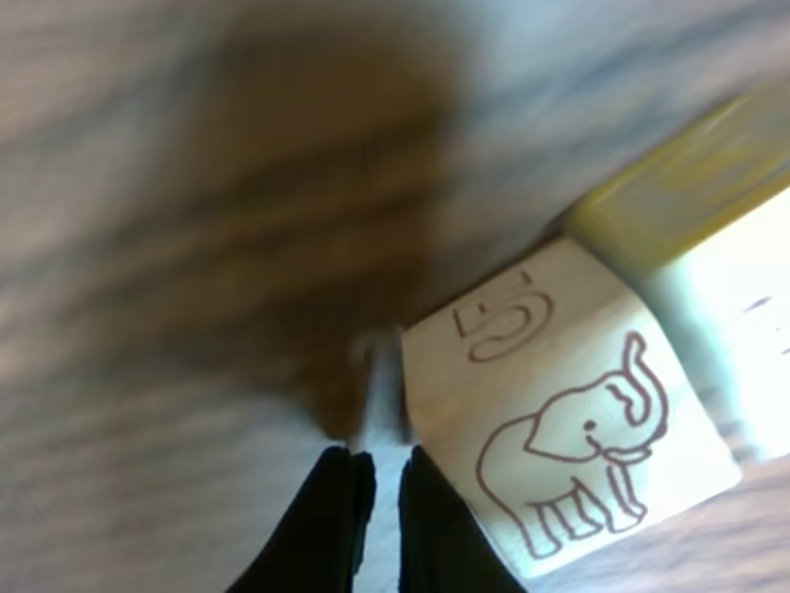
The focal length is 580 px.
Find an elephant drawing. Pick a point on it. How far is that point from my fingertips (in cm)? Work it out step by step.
Where the fingertips would meet: at (360, 479), depth ≈ 9.5 cm
Elephant drawing: at (560, 457), depth ≈ 7.4 cm
Ahead = object depth − fingertip depth = 7.4 − 9.5 = -2.1 cm
Right of the fingertips ≈ 2.6 cm
Down from the fingertips ≈ -1.0 cm
Distance = √(ahead² + right² + down²) = √((-2.1)² + 2.6² + (-1.0)²) = 3.5 cm
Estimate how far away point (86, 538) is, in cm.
11.5
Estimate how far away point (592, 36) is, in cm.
8.2
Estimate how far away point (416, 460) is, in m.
0.083
